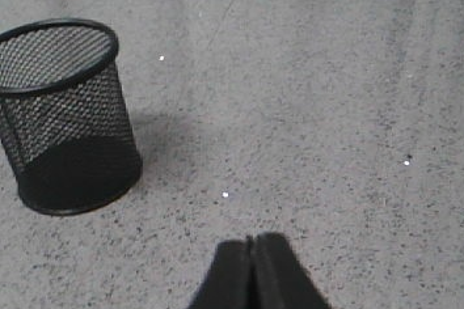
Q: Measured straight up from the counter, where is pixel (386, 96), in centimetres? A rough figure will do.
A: 0
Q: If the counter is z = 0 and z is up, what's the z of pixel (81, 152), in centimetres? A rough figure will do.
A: 4
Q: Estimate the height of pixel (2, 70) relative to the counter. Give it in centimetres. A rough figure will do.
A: 8
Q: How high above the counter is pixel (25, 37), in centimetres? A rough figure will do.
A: 9
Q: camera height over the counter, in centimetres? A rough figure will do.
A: 27
